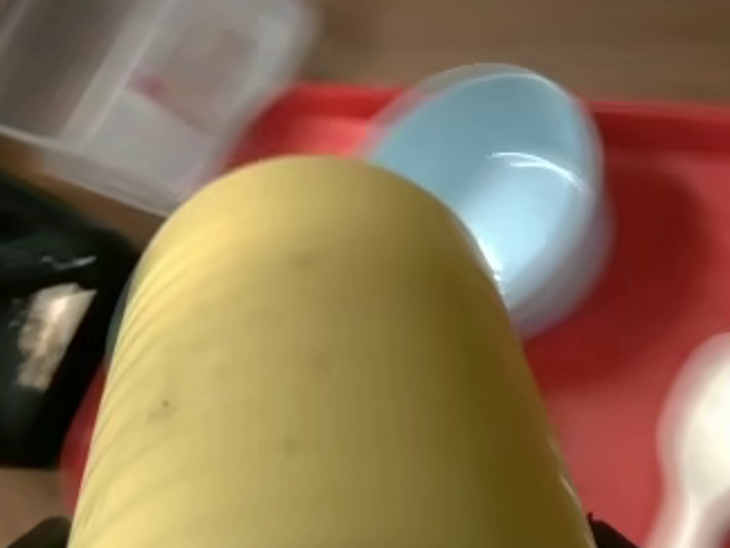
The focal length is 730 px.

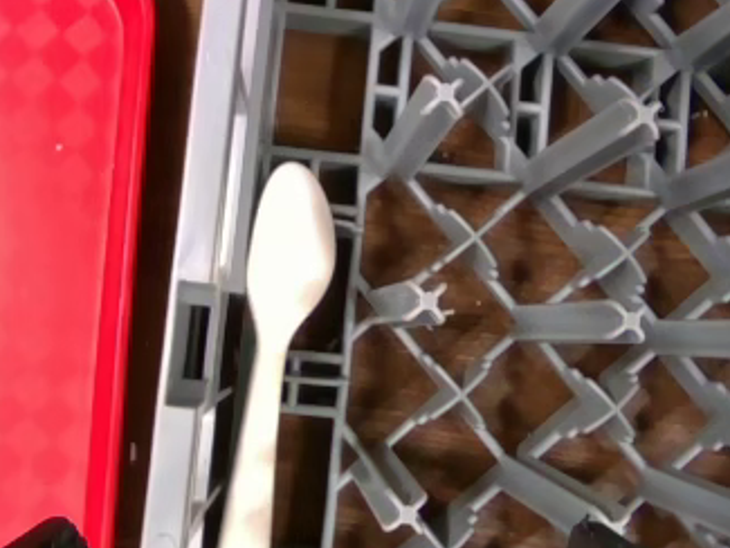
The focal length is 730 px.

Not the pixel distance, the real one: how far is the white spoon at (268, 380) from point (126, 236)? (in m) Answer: approx. 0.072 m
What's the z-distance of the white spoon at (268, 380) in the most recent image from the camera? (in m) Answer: approx. 0.233 m
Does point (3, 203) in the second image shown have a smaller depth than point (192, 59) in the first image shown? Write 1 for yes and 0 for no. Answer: 1
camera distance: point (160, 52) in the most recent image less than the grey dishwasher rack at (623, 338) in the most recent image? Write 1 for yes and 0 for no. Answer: 0
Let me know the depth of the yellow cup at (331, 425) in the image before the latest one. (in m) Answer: approx. 0.074 m
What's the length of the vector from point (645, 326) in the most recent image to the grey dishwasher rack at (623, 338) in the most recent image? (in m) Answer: approx. 0.092 m
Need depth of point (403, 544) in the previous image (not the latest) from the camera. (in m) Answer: approx. 0.065 m
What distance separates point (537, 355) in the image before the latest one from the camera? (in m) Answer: approx. 0.304 m
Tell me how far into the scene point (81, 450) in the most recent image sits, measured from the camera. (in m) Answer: approx. 0.259 m
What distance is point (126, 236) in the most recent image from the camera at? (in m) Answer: approx. 0.251 m
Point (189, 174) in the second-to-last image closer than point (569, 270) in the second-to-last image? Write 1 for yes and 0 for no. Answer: 0
